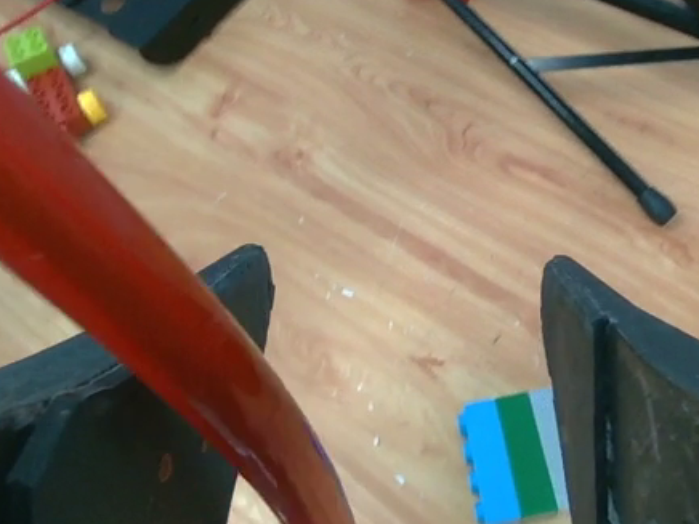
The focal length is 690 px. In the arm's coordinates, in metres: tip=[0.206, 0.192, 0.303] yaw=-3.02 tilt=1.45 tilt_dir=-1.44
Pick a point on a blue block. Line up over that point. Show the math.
Blue block: at (481, 428)
Where the gripper would land: (466, 485)
Offset right in the picture ≈ 0.009 m
Offset up in the picture ≈ 0.027 m
Picture right, in the arm's axes = (cos(yaw), sin(yaw)) = (cos(-3.02), sin(-3.02)) = (-0.993, -0.121)
Picture up, in the arm's axes = (-sin(yaw), cos(yaw)) = (0.121, -0.993)
Move = offset right × picture right + offset up × picture up = 0.009 × (-0.993, -0.121) + 0.027 × (0.121, -0.993) = (-0.006, -0.028) m
New position = tip + move = (0.206, 0.192) + (-0.006, -0.028) = (0.200, 0.164) m
Length of the move = √((-0.006)² + (-0.028)²) = 0.029 m
Lined up before moving (within 0.02 m)? 0.029 ≥ 0.02, so no
